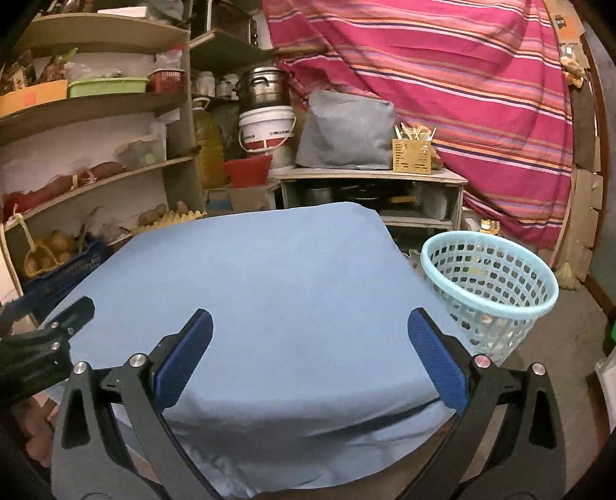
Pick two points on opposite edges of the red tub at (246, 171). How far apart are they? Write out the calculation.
Physical size: about 19.5 cm
Opposite edges: (227, 176), (270, 168)
Size in the image = sqrt((270 - 227)^2 + (176 - 168)^2) = 44 px
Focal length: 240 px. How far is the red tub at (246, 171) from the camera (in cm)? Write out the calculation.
Distance from the camera = focal length * physical size / size in the image = 240 * 19.5 / 44 = 106.4 cm
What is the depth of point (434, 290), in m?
0.284
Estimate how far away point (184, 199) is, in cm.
102.7
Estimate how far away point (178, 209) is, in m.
0.970
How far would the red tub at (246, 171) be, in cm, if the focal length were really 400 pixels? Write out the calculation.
Distance from the camera = focal length * physical size / size in the image = 400 * 19.5 / 44 = 177.3 cm
